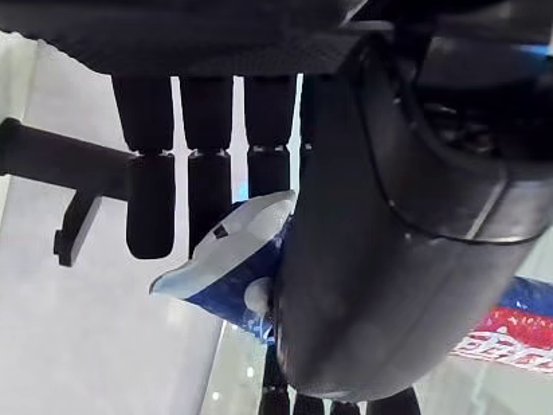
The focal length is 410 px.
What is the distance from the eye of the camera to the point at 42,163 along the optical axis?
0.438 metres

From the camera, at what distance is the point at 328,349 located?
72 mm

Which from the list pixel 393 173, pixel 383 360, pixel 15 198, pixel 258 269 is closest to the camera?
pixel 393 173

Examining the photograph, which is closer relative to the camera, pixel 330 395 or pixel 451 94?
pixel 451 94

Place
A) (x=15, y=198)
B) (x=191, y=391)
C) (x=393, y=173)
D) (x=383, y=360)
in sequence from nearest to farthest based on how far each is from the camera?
(x=393, y=173) < (x=383, y=360) < (x=15, y=198) < (x=191, y=391)

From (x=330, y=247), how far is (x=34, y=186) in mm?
540

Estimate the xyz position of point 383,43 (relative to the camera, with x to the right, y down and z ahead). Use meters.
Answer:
(0.013, -0.020, 0.051)

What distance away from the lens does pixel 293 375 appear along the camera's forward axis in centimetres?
8.7

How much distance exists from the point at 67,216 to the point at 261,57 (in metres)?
0.360

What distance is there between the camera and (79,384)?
0.547 meters

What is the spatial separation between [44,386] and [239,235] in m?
0.546

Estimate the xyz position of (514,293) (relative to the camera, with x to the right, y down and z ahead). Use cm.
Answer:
(8.5, 3.1, 14.7)

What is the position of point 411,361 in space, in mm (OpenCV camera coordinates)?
(22, 25, 67)

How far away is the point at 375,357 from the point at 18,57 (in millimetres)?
510

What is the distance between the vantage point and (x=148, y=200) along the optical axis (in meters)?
0.161

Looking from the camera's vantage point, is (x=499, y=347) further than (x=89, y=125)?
No

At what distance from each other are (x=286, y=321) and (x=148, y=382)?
561 millimetres

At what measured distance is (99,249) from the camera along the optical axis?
1.740ft

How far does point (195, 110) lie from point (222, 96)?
0.011 m

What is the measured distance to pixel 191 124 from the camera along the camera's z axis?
15.5 cm

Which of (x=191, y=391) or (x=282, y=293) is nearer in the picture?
(x=282, y=293)

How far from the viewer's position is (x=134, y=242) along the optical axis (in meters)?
0.164

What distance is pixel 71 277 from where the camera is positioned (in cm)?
52.7
